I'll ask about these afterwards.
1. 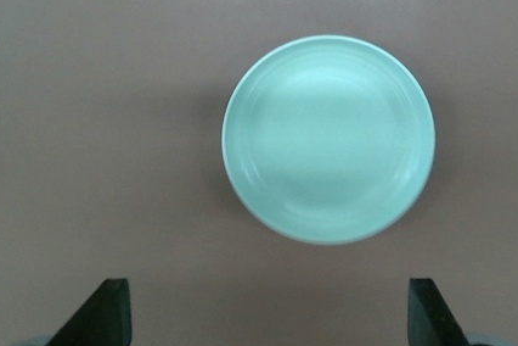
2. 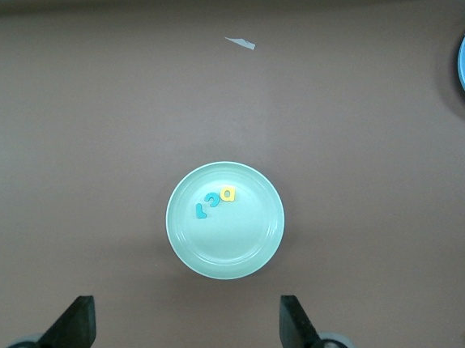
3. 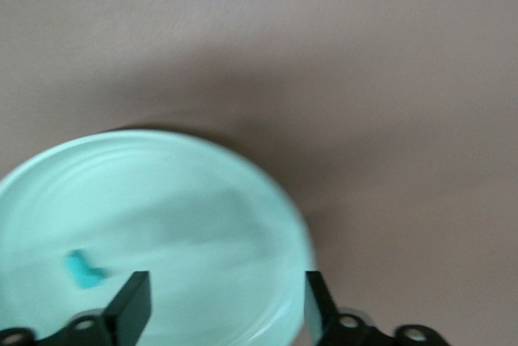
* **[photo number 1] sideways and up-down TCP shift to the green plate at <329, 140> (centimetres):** right 3.7 / up 0.7
